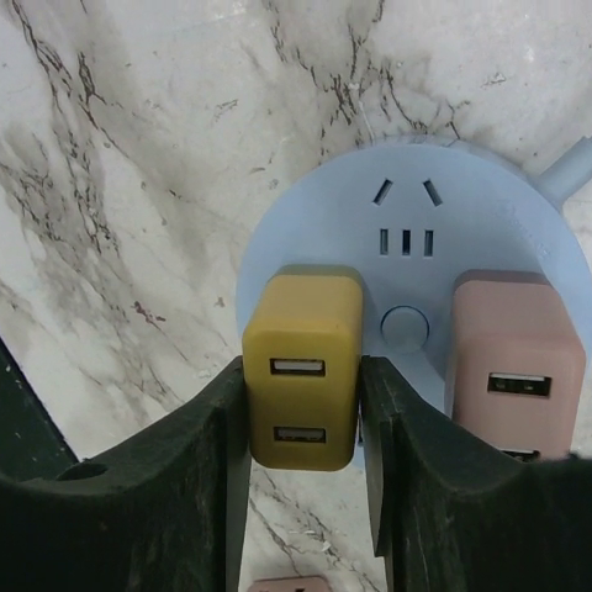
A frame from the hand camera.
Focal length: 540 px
How wide is the yellow adapter where the fingers would close on it?
about 2.6 cm
The length of the yellow adapter is what?
about 5.1 cm
